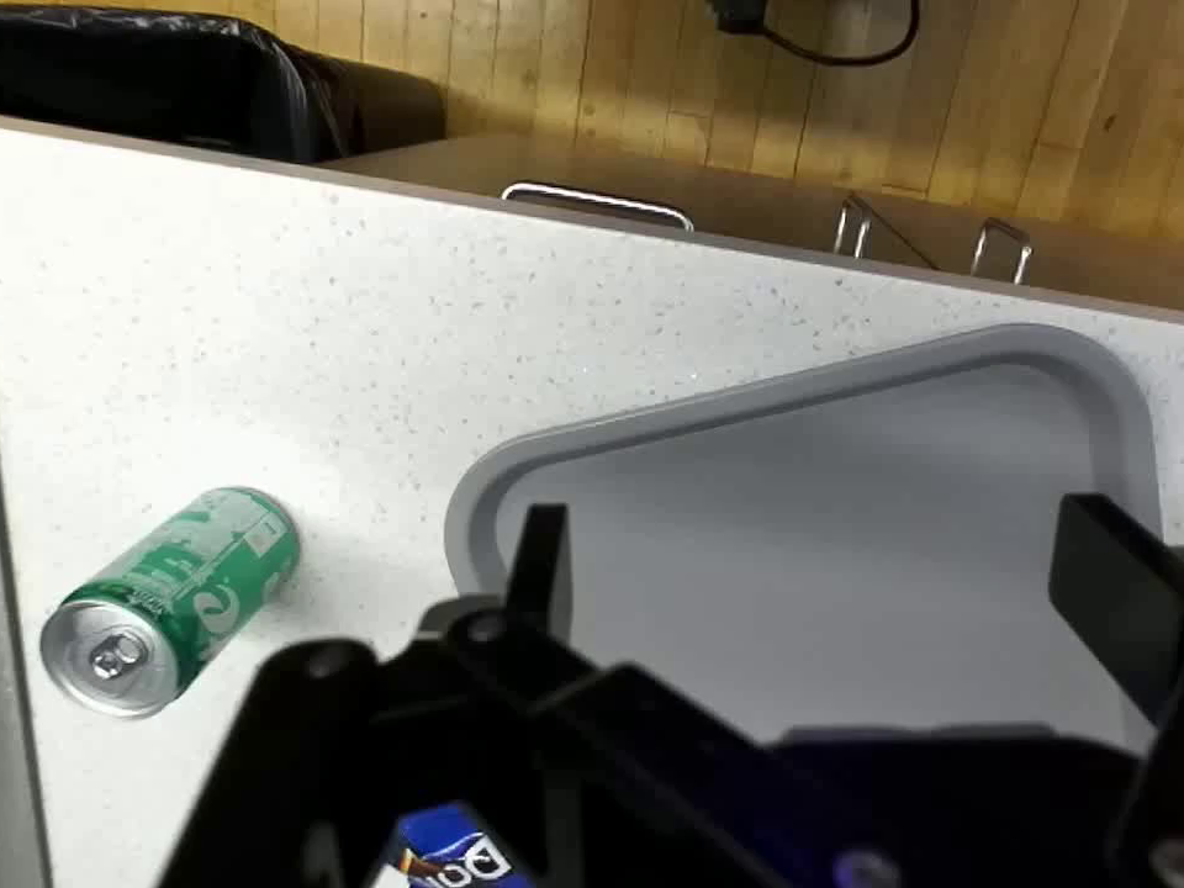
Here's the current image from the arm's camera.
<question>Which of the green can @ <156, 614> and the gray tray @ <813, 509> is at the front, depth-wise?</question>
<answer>The green can.</answer>
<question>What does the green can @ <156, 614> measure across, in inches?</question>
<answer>2.2 in.</answer>
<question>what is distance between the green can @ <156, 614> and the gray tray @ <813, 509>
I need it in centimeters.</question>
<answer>26.9 cm.</answer>
